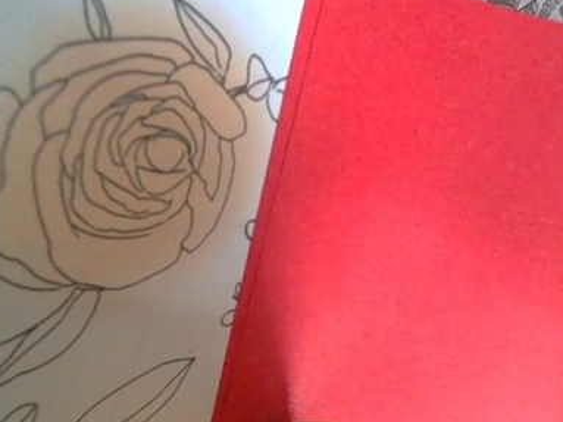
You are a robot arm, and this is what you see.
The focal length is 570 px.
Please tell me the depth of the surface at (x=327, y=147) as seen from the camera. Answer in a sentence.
Measured from the camera, the surface at (x=327, y=147) is 0.074m away.

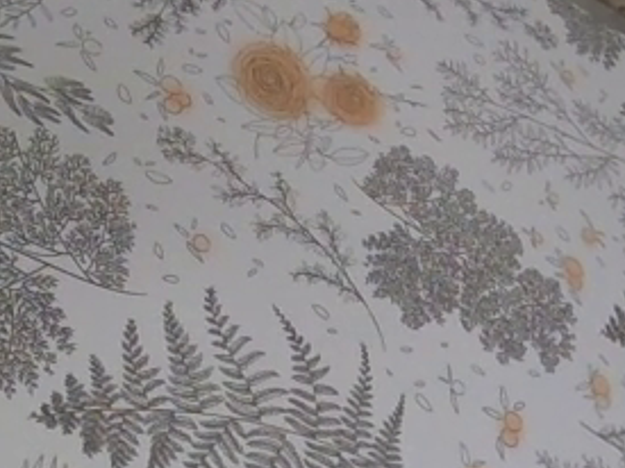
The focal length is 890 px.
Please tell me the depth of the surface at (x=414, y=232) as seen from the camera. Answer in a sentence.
Measured from the camera, the surface at (x=414, y=232) is 0.420m away.

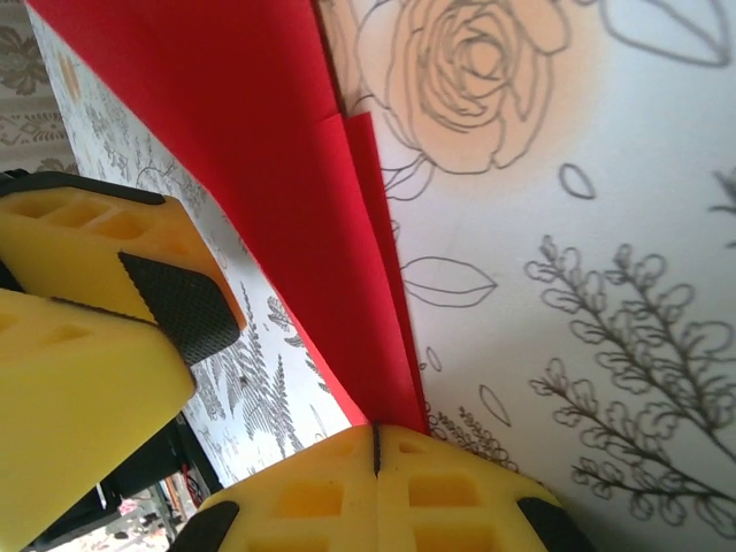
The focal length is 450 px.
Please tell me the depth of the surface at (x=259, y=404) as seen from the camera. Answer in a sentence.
Measured from the camera, the surface at (x=259, y=404) is 0.182m away.

